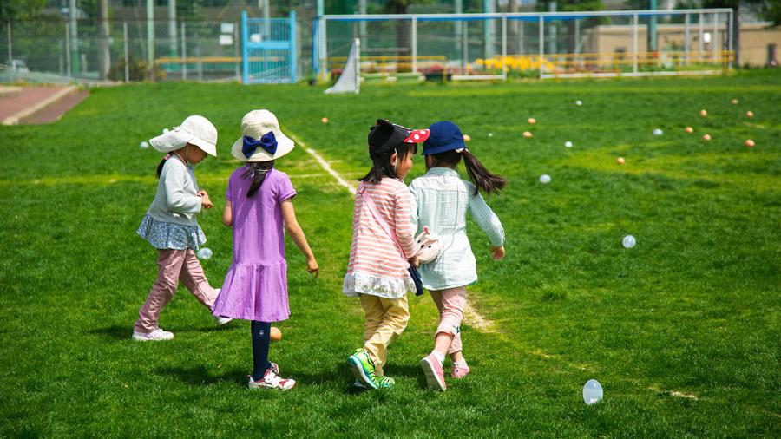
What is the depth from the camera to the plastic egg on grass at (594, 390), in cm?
516.8
